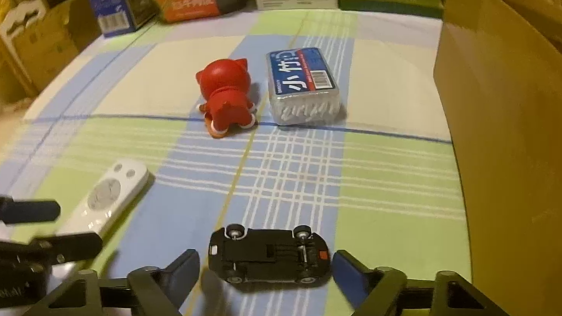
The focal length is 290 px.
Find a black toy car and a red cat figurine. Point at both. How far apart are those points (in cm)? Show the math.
Black toy car: at (242, 255), depth ~ 13.1 cm
Red cat figurine: at (224, 81), depth ~ 22.3 cm
Difference in the image plane ~ 11.9 cm
Depth difference = 22.3 - 13.1 = 9.2 cm
Total distance = sqrt(difference in the image plane**2 + depth difference**2) = sqrt(11.9**2 + 9.2**2) = 15.0 cm
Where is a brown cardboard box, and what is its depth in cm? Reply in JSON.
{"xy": [491, 96], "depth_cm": 12.4}
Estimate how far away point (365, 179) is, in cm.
19.2
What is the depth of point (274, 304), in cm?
14.8
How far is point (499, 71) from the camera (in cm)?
11.0
